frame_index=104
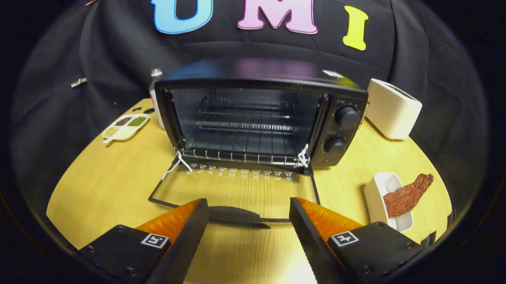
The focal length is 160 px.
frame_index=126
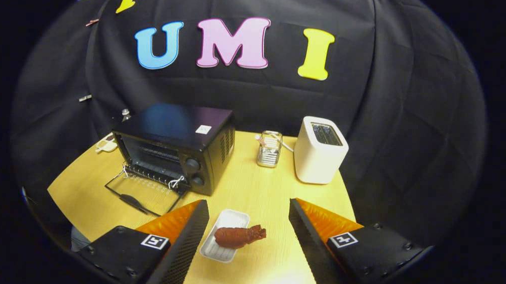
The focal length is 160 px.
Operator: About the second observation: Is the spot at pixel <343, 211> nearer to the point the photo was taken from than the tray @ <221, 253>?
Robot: No
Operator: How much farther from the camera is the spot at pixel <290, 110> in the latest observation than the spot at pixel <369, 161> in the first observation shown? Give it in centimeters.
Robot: 49.8 centimeters
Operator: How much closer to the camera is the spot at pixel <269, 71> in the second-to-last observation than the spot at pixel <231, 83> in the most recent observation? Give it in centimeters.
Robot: 53.1 centimeters
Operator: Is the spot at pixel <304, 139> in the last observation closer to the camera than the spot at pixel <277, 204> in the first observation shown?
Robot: No
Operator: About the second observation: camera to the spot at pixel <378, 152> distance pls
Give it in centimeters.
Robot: 74.0 centimeters
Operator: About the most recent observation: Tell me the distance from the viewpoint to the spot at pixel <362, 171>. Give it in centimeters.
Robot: 85.8 centimeters
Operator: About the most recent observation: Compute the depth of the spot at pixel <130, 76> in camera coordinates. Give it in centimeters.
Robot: 71.4 centimeters
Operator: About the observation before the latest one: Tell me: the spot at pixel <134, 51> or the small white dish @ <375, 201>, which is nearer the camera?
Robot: The small white dish @ <375, 201>
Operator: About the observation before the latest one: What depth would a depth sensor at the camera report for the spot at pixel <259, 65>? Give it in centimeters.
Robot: 27.2 centimeters
